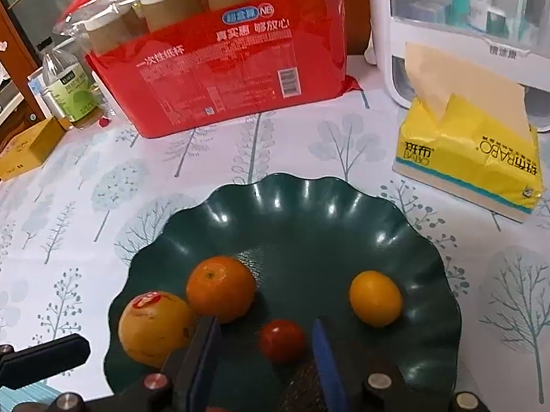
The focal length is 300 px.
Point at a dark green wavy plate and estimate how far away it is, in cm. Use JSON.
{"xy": [364, 221], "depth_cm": 21.3}
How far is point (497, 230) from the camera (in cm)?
20.0
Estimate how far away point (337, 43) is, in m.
0.272
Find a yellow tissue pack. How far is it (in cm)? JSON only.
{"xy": [468, 152], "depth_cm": 18.9}
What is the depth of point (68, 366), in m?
0.128
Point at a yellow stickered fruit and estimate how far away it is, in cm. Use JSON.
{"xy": [154, 326], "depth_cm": 16.4}
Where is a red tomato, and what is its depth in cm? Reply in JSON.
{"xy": [283, 341], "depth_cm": 16.8}
